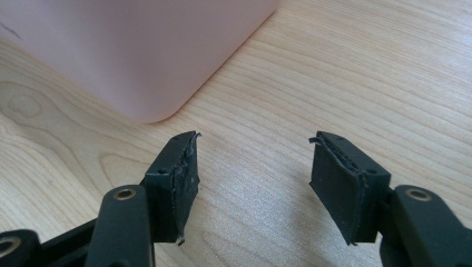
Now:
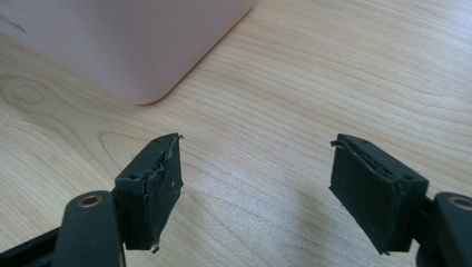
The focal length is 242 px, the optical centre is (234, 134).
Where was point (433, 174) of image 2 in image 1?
out of view
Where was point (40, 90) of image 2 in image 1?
[39, 101]
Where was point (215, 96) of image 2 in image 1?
[231, 115]
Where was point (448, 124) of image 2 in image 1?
out of view
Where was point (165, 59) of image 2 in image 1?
[176, 75]
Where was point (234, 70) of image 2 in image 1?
[253, 84]
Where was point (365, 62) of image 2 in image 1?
[406, 79]
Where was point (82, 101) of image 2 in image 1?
[84, 116]
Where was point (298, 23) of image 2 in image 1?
[327, 30]
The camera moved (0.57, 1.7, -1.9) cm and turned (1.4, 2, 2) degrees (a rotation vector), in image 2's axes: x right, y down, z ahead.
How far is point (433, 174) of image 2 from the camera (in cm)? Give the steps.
In image 1: out of view, so can't triangulate
Estimated depth ≈ 12.6 cm
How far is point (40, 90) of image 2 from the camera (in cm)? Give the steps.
In image 1: (39, 101)
Lens distortion: small
Corrected for the turn = (39, 101) rotated by (-1.4, -2, -2) degrees = (24, 113)
Parallax in y = 113 - 90 = 23 px
Pixels from centre = 113 - 134 = -21 px
Depth = (focal length × move down - pixels from centre × move ahead) / parallax = (242 × 1.7 - (-21) × (-1.9)) / 23 = (411.4 - 39.9) / 23 = 371.5 / 23 = 16.2 cm
